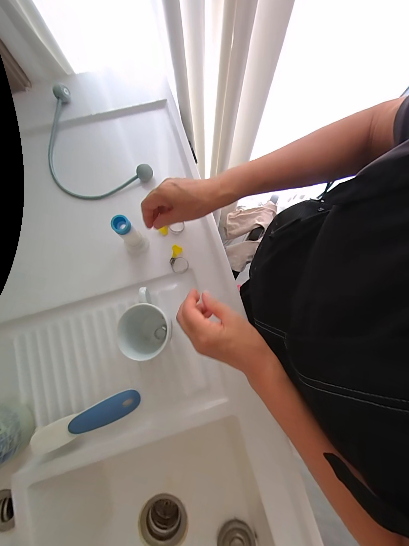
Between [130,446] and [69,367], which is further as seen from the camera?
[69,367]

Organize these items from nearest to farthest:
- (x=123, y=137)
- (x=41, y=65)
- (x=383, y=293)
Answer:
(x=383, y=293) < (x=41, y=65) < (x=123, y=137)

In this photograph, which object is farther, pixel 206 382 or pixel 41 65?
pixel 41 65

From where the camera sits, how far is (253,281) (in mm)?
376

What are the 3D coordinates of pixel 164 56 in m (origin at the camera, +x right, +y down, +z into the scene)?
(-0.093, -0.509, 0.520)

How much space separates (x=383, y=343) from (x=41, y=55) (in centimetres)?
77.3

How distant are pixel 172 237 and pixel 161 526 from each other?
69.0 cm

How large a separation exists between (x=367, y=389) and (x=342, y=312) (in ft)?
0.185

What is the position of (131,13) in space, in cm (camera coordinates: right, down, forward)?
(-14.8, -52.2, 44.6)

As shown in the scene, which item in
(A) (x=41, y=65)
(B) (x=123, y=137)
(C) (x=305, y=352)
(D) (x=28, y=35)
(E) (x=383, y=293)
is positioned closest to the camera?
(E) (x=383, y=293)

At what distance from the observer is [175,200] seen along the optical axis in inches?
12.82

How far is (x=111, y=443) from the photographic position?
1.209 feet

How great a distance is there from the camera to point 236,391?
1.289 ft

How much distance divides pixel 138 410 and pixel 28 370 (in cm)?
22.0

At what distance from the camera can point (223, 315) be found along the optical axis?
0.282 metres

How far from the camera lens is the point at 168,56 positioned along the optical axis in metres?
0.520

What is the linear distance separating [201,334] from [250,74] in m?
0.770

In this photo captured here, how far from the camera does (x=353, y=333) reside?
0.173 meters

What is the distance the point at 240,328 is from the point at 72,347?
1.105 ft

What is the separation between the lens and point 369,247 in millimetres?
173

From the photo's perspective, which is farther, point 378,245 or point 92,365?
point 92,365

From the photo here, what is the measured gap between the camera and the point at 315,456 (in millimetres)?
244

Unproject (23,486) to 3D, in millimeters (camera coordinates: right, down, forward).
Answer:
(-287, 338, 351)
